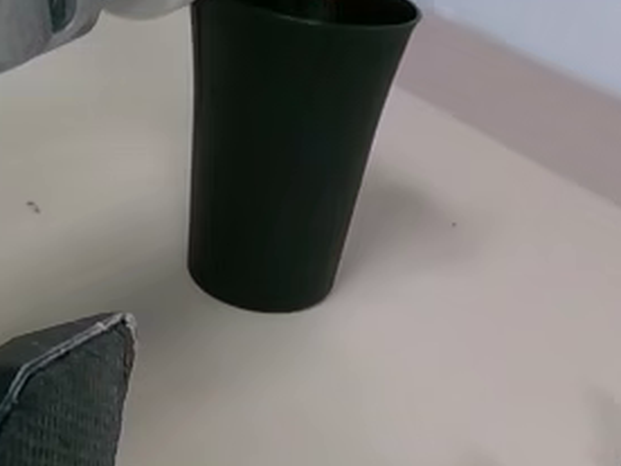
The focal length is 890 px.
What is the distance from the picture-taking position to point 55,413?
0.078 meters

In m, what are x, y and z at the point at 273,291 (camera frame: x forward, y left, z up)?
(0.323, 0.013, -0.021)

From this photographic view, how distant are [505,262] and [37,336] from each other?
32.9cm

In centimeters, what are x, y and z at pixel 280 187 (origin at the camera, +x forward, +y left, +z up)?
(29.9, 1.0, 1.5)

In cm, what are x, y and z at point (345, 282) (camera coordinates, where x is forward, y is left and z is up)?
(36.0, -1.5, -2.0)

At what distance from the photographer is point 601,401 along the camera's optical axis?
312 millimetres

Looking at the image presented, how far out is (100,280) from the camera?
33.4cm

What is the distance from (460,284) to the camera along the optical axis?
0.373 metres

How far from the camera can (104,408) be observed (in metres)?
0.093

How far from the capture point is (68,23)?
0.658ft

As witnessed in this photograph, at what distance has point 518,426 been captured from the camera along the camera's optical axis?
29.1 cm

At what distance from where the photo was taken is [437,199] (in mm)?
445

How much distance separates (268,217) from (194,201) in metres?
0.032

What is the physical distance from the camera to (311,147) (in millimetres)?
292
